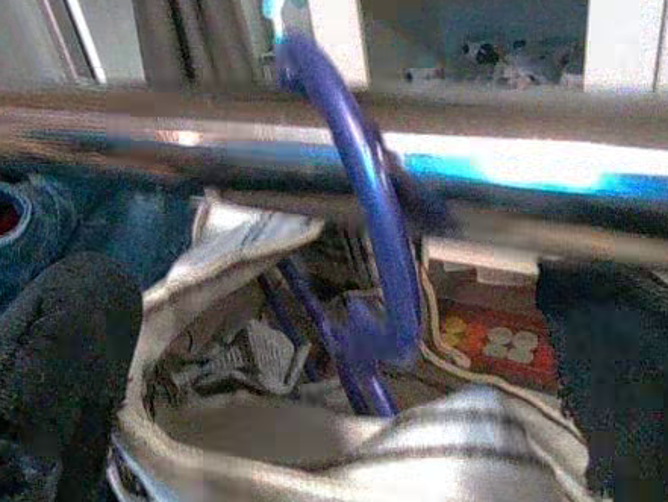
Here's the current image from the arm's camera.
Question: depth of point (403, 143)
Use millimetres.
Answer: 80

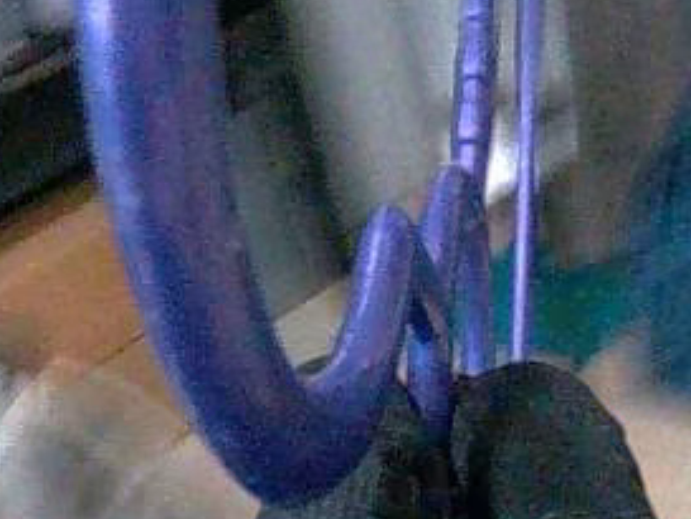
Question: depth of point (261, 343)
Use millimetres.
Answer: 56

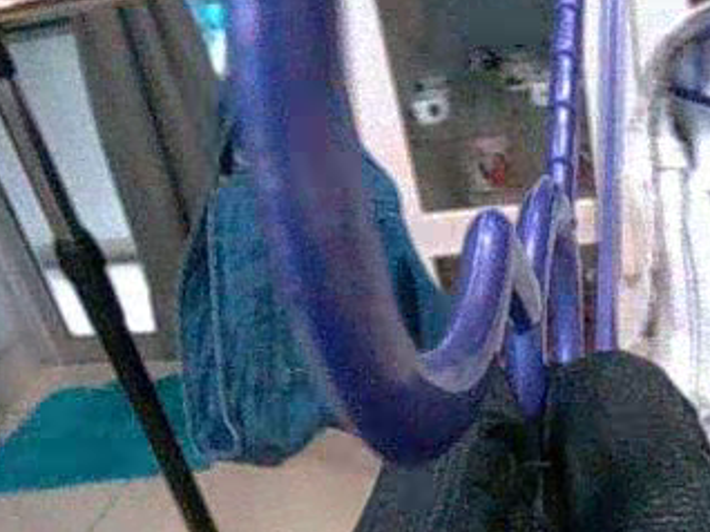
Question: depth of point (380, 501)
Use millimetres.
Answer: 72

